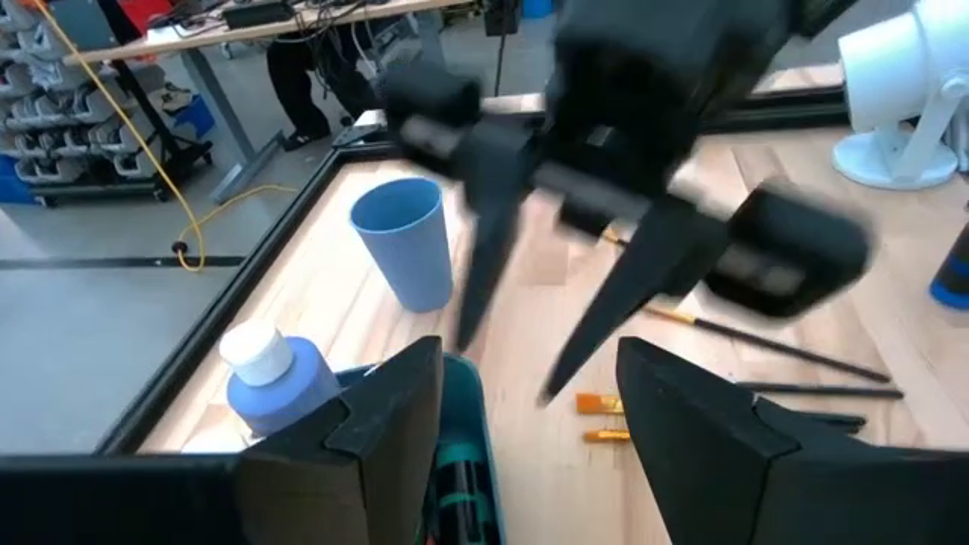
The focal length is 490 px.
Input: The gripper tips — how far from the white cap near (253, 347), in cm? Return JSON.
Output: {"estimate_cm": 17}
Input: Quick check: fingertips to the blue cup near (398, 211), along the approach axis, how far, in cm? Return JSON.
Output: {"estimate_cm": 35}
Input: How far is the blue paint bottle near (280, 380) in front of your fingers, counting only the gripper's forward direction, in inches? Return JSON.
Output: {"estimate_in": 4}
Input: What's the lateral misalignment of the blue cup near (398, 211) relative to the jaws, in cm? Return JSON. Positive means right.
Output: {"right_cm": -9}
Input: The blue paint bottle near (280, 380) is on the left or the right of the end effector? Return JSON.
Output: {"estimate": "left"}
